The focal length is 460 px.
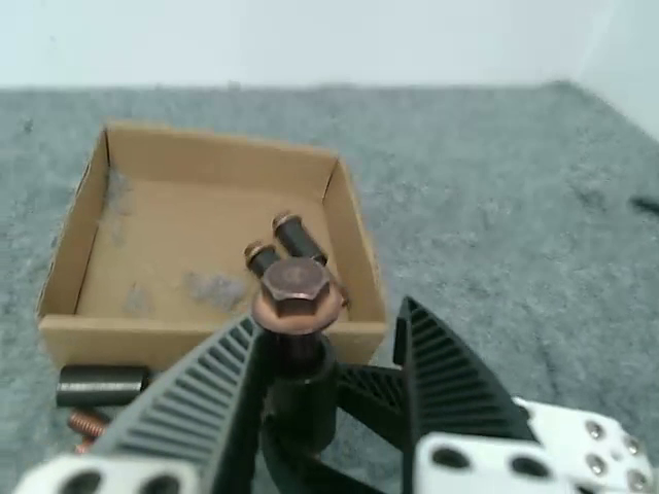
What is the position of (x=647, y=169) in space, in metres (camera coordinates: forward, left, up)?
(0.524, -0.359, 0.092)

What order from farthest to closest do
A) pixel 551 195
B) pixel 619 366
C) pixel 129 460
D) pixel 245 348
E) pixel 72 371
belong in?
1. pixel 551 195
2. pixel 619 366
3. pixel 72 371
4. pixel 245 348
5. pixel 129 460

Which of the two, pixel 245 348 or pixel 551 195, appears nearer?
pixel 245 348

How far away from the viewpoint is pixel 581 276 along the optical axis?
1.244ft

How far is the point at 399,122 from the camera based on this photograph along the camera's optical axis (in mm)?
484

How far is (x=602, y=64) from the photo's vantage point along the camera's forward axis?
27.07 inches

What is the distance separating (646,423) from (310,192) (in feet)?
0.919

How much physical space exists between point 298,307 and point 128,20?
41.9 cm

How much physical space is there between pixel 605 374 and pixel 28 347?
1.154ft

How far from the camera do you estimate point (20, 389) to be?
0.733 ft

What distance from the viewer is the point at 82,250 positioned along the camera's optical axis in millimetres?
282

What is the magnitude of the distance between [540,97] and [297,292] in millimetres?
586

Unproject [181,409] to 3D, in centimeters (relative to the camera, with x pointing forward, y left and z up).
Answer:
(8.7, 2.7, -2.9)

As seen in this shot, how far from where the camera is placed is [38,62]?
41.5cm

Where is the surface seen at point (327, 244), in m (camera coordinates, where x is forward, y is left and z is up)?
(0.347, 0.000, 0.005)

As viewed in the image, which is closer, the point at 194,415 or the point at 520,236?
the point at 194,415

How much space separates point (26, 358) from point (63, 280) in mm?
43

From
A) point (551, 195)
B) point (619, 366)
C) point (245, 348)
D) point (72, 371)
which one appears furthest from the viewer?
point (551, 195)

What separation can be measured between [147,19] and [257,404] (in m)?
0.435

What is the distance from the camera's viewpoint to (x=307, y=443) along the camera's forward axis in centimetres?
13.9

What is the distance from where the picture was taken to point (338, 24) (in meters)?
0.508

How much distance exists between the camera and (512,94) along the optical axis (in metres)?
0.574

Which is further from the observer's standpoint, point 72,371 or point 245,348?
point 72,371
